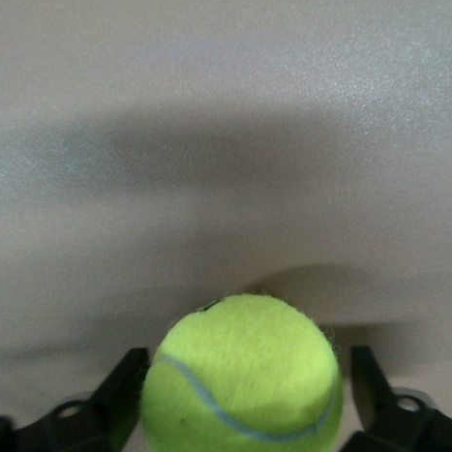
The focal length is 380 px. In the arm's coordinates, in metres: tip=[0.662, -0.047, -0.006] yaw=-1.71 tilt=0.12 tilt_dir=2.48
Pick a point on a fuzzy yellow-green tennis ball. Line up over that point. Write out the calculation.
Fuzzy yellow-green tennis ball: pixel (244, 376)
Spot straight below the gripper: (250, 357)
Error right in the picture: about 0.005 m
Error up in the picture: about 0.028 m, ignoring height (the point only appears below the landing spot because of the viewpoint)
Picture right, in the arm's axes = (cos(yaw), sin(yaw)) = (cos(-1.71), sin(-1.71)) = (-0.139, -0.990)
Picture up, in the arm's axes = (-sin(yaw), cos(yaw)) = (0.990, -0.139)
Move = error right * picture right + error up * picture up = 0.005 * (-0.139, -0.990) + 0.028 * (0.990, -0.139) = (0.027, -0.009) m
Target = tip + move = (0.662, -0.047) + (0.027, -0.009) = (0.689, -0.056) m
Length of the move = sqrt(0.027^2 + (-0.009)^2) = 0.028 m
Already lined up (within 0.02 m)? 0.028 >= 0.02, so no
